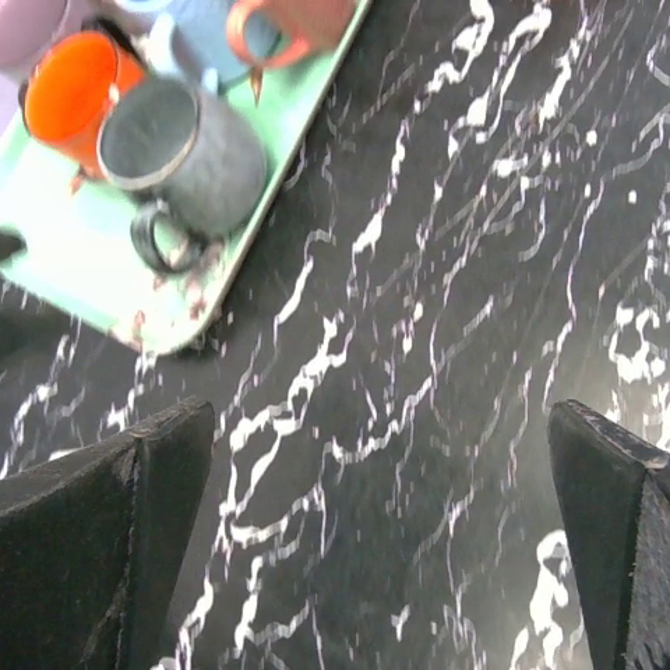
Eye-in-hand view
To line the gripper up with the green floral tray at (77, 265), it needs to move 10.4 in to the left.
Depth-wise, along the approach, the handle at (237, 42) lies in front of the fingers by 12.5 in.
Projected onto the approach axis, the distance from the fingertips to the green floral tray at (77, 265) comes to 11.3 in.
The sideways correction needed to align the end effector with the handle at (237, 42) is 3.9 in to the left.
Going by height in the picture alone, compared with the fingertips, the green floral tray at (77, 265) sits higher.
